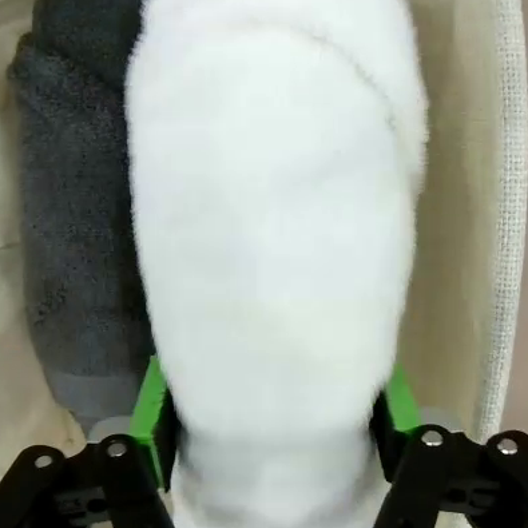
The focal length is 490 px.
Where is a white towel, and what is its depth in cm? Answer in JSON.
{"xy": [276, 100], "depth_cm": 9.9}
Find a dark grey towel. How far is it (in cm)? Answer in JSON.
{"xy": [88, 321], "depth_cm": 18.5}
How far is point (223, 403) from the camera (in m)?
0.116
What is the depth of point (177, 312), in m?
0.115
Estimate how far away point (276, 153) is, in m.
0.101
